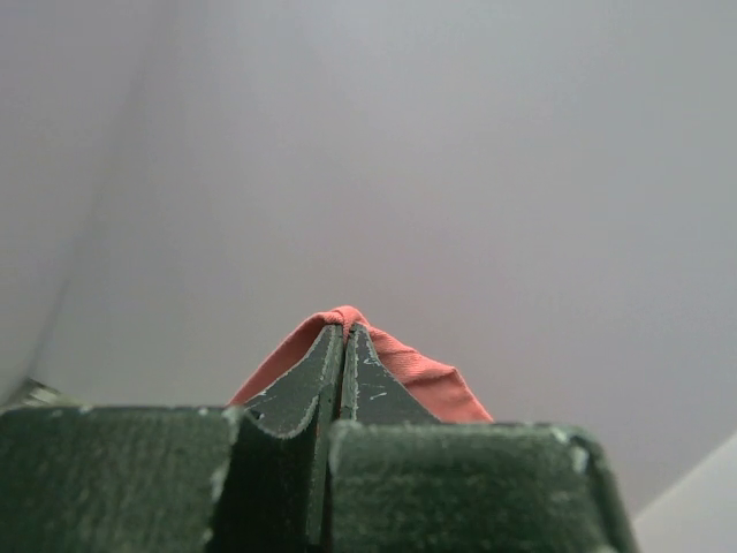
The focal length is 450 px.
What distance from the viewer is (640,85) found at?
0.61 meters

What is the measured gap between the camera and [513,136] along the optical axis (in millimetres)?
631

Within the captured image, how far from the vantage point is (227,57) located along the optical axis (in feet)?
1.91

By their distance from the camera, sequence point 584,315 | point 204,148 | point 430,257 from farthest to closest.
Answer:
point 584,315, point 430,257, point 204,148

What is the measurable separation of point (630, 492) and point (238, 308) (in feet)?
2.88

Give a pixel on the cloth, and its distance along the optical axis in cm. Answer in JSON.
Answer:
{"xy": [415, 366], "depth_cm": 16.6}

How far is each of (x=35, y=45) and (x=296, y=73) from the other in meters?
0.30

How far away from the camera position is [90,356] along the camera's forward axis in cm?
76.4

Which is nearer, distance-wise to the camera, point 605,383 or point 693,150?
point 693,150

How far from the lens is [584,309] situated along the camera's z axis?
74.9cm

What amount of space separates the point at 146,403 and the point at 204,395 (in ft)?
0.35

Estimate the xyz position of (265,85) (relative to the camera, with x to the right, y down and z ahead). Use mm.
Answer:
(-135, -258, 598)

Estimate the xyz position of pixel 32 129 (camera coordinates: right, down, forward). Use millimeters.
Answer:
(-320, -143, 427)

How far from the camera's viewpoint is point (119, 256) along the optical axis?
2.267 ft

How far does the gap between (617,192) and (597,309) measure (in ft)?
0.65

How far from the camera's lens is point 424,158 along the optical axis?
64.2 cm

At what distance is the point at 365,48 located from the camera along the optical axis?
22.92 inches

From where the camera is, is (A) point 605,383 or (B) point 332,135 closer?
(B) point 332,135
